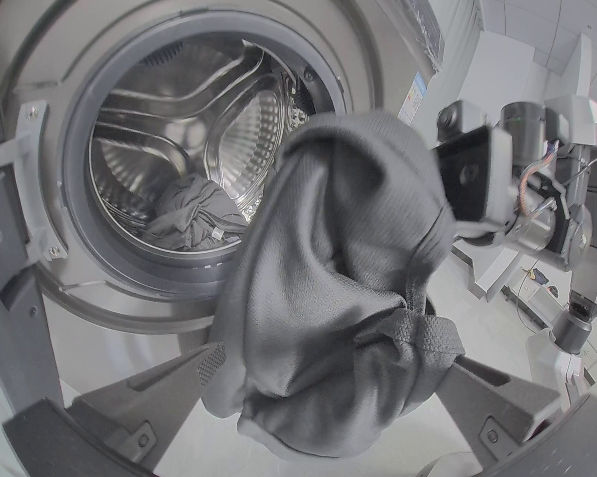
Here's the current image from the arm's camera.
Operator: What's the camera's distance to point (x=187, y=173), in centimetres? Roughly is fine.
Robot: 40 centimetres
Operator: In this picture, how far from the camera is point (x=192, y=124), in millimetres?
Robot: 343 millimetres
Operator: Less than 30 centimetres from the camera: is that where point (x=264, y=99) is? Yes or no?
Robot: No
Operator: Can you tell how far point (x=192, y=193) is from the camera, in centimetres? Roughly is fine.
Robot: 38 centimetres
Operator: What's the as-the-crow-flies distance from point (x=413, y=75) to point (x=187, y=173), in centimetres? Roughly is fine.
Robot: 47 centimetres
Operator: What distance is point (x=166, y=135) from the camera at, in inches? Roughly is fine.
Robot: 13 inches
